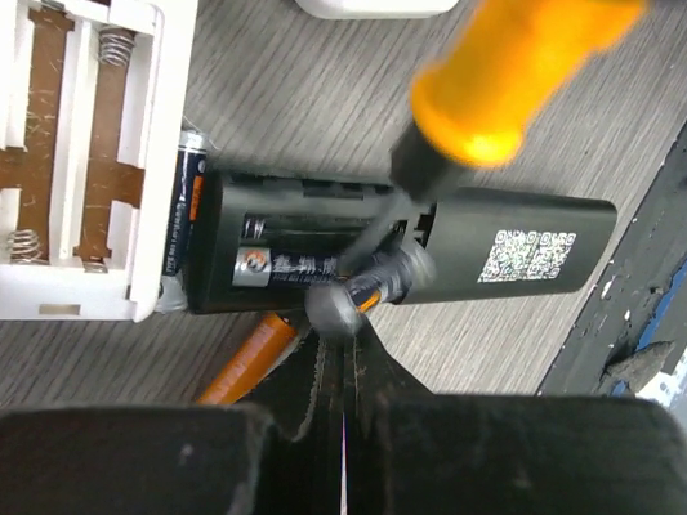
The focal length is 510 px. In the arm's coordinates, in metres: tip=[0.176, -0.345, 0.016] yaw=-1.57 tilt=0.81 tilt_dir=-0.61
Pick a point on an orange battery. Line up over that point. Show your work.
Orange battery: at (245, 361)
Spot straight below the gripper: (332, 314)
Error right in the picture ≈ -0.031 m
Error up in the picture ≈ -0.004 m
Picture right, in the arm's axes = (cos(yaw), sin(yaw)) = (cos(-1.57), sin(-1.57)) = (0.001, -1.000)
Picture up, in the arm's axes = (-sin(yaw), cos(yaw)) = (1.000, 0.001)
Move = error right · picture right + error up · picture up = -0.031 · (0.001, -1.000) + (-0.004) · (1.000, 0.001) = (-0.004, 0.031) m
Goal = tip + move = (0.176, -0.345) + (-0.004, 0.031) = (0.172, -0.314) m
Length of the move = √((-0.004)² + 0.031²) = 0.031 m
Already lined up (within 0.02 m)? 0.031 ≥ 0.02, so no
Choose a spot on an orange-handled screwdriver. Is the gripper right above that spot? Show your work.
Orange-handled screwdriver: at (518, 62)
Spot straight below the gripper: (332, 314)
Error right in the picture ≈ -0.019 m (measured in the arm's xy plane; from this camera angle, the point appears right of the landing spot)
Error up in the picture ≈ 0.062 m
Picture right, in the arm's axes = (cos(yaw), sin(yaw)) = (cos(-1.57), sin(-1.57)) = (0.001, -1.000)
Picture up, in the arm's axes = (-sin(yaw), cos(yaw)) = (1.000, 0.001)
Move = error right · picture right + error up · picture up = -0.019 · (0.001, -1.000) + 0.062 · (1.000, 0.001) = (0.062, 0.019) m
Goal = tip + move = (0.176, -0.345) + (0.062, 0.019) = (0.238, -0.326) m
Length of the move = √(0.062² + 0.019²) = 0.065 m
Lined up (within 0.02 m)? 0.065 ≥ 0.02, so no
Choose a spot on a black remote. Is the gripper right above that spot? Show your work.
Black remote: at (518, 249)
Spot straight below the gripper: (332, 314)
Error right in the picture ≈ 0.061 m
Error up in the picture ≈ 0.017 m
Picture right, in the arm's axes = (cos(yaw), sin(yaw)) = (cos(-1.57), sin(-1.57)) = (0.001, -1.000)
Picture up, in the arm's axes = (-sin(yaw), cos(yaw)) = (1.000, 0.001)
Move = error right · picture right + error up · picture up = 0.061 · (0.001, -1.000) + 0.017 · (1.000, 0.001) = (0.017, -0.061) m
Goal = tip + move = (0.176, -0.345) + (0.017, -0.061) = (0.193, -0.406) m
Length of the move = √(0.017² + (-0.061)²) = 0.063 m
Lined up (within 0.02 m)? 0.063 ≥ 0.02, so no
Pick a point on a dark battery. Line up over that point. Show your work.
Dark battery: at (191, 159)
Spot straight below the gripper: (332, 314)
Error right in the picture ≈ -0.042 m
Error up in the picture ≈ 0.048 m
Picture right, in the arm's axes = (cos(yaw), sin(yaw)) = (cos(-1.57), sin(-1.57)) = (0.001, -1.000)
Picture up, in the arm's axes = (-sin(yaw), cos(yaw)) = (1.000, 0.001)
Move = error right · picture right + error up · picture up = -0.042 · (0.001, -1.000) + 0.048 · (1.000, 0.001) = (0.048, 0.042) m
Goal = tip + move = (0.176, -0.345) + (0.048, 0.042) = (0.224, -0.303) m
Length of the move = √(0.048² + 0.042²) = 0.064 m
Already lined up (within 0.02 m)? 0.064 ≥ 0.02, so no
